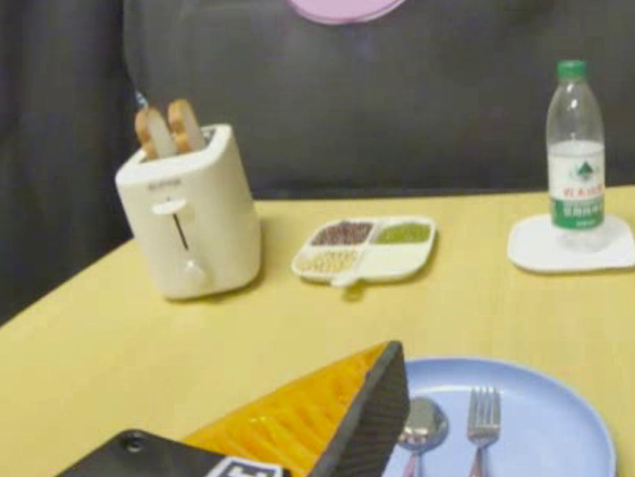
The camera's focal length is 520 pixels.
Say which is more distant from the camera: the surface at (x=352, y=13) or the surface at (x=325, y=428). Tell me briefly.
=> The surface at (x=352, y=13), it's more distant.
Say which is more distant from the camera: the surface at (x=569, y=222) or the surface at (x=195, y=393). Tell me briefly.
=> The surface at (x=569, y=222), it's more distant.
Say which is more distant from the camera: the surface at (x=328, y=355) or the surface at (x=176, y=297). Tell me briefly.
=> The surface at (x=176, y=297), it's more distant.
Check whether the distance from the camera to the surface at (x=200, y=141) exceeds 1 m. Return a boolean.
=> False
